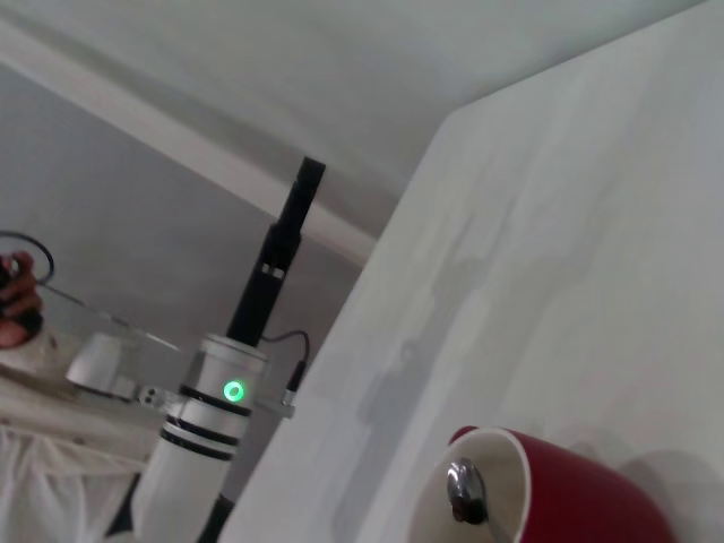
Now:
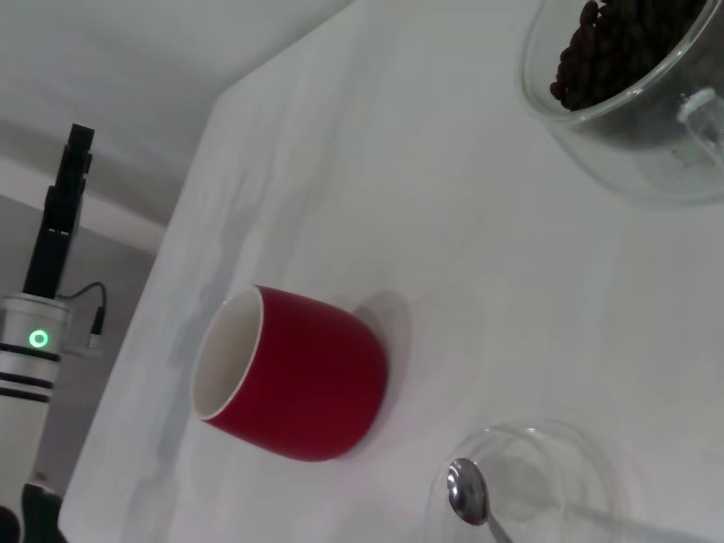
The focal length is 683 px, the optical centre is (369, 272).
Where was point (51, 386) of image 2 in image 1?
[237, 442]
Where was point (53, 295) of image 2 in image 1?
[256, 343]
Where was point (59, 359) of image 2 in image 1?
[250, 413]
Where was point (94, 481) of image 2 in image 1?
[264, 522]
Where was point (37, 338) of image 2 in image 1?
[232, 391]
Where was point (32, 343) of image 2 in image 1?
[226, 395]
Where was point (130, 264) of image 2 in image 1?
[322, 264]
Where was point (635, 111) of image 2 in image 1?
out of view
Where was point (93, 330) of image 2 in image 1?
[289, 386]
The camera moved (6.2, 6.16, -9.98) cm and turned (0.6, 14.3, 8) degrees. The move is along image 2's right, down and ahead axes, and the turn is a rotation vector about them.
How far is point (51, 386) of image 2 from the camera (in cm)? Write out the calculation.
Same point in image 1: (237, 442)
Lens distortion: small
Corrected for the turn = (237, 442) rotated by (-0.6, -14.3, -8) degrees = (76, 494)
Parallax in y = 494 − 386 = 108 px
Pixels from centre = 494 − 272 = 222 px
Depth = (focal length × move down − pixels from centre × move ahead) ÷ parallax = (683 × 6.16 − 222 × (-9.98)) ÷ 108 = (4207.28 − (-2215.56)) ÷ 108 = 6422.84 ÷ 108 = 59.5 cm
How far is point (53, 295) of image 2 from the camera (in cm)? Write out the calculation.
Same point in image 1: (256, 343)
Lens distortion: small
Corrected for the turn = (256, 343) rotated by (-0.6, -14.3, -8) degrees = (82, 385)
Parallax in y = 385 − 295 = 90 px
Pixels from centre = 385 − 272 = 113 px
Depth = (focal length × move down − pixels from centre × move ahead) ÷ parallax = (683 × 6.16 − 113 × (-9.98)) ÷ 90 = (4207.28 − (-1127.74)) ÷ 90 = 5335.02 ÷ 90 = 59.3 cm
